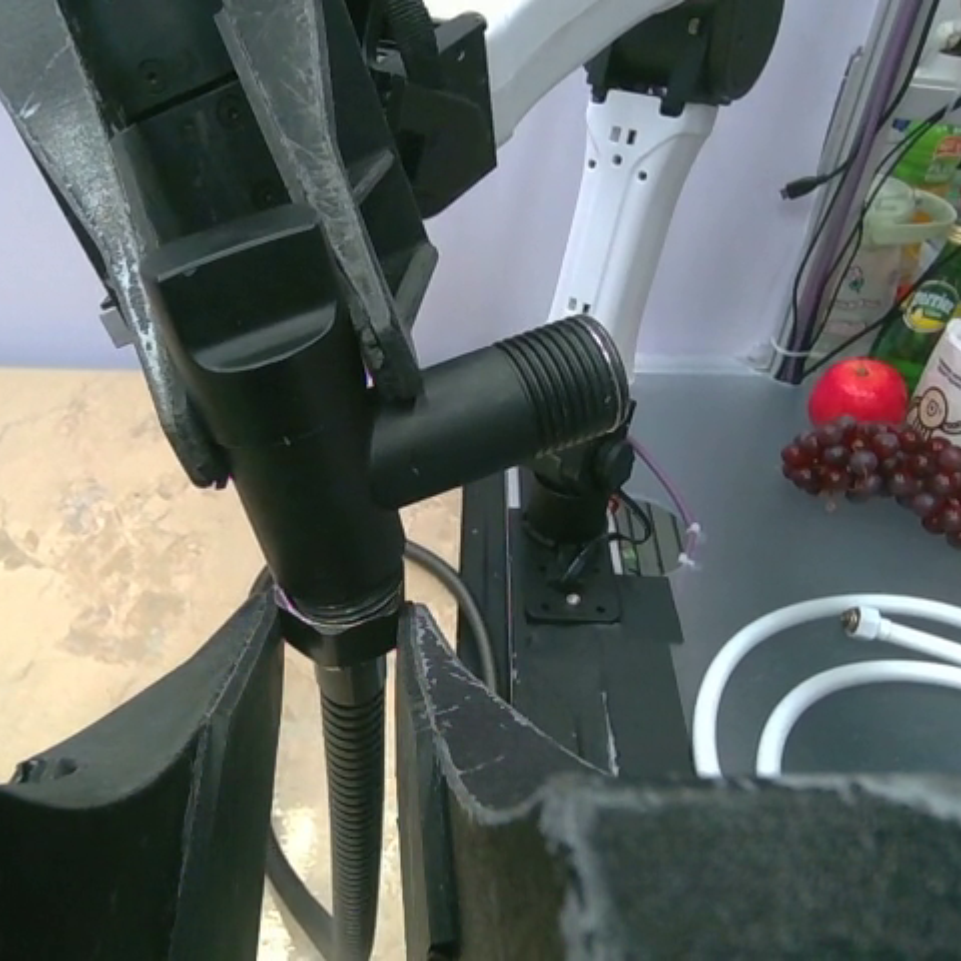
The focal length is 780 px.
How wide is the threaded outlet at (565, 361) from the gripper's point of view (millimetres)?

About 16 millimetres

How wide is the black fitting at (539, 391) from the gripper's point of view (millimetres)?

About 19 millimetres

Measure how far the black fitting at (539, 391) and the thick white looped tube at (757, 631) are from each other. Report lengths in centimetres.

About 51 centimetres

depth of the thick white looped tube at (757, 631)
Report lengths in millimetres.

About 551 millimetres

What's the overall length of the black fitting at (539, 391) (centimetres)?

About 4 centimetres

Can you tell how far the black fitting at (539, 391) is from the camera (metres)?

About 0.12 metres

